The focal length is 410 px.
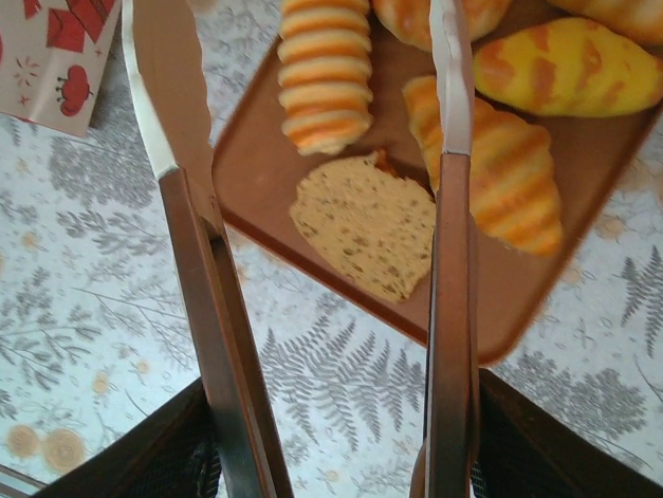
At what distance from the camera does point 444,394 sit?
7.7cm

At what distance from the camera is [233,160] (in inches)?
12.97

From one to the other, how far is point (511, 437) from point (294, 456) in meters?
0.288

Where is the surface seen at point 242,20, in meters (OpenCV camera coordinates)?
(-0.073, -0.187, 0.337)

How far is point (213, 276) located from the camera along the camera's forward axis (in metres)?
0.083

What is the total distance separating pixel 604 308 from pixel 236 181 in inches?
11.39

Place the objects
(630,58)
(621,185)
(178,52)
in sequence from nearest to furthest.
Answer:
(178,52), (630,58), (621,185)

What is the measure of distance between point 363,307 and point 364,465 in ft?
0.400

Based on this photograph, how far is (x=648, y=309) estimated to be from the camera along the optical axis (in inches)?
11.18

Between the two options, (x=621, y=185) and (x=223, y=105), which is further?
(x=223, y=105)

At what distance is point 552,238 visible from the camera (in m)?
0.268

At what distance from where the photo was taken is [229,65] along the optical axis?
13.27 inches

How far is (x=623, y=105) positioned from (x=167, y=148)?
0.972 feet

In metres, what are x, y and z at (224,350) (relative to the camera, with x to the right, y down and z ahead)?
(-0.020, 0.019, 0.078)

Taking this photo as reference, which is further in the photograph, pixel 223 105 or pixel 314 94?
pixel 223 105

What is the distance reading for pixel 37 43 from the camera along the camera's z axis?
1.058 feet

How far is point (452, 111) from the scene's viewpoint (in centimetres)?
9.4

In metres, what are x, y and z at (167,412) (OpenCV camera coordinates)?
(-0.029, 0.029, 0.072)

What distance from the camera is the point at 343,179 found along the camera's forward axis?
293mm

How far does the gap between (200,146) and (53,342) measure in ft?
1.132

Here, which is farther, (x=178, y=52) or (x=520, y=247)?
(x=520, y=247)

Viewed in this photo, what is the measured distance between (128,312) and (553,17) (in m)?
0.401

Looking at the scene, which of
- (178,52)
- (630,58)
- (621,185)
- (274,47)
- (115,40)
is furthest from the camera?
(115,40)
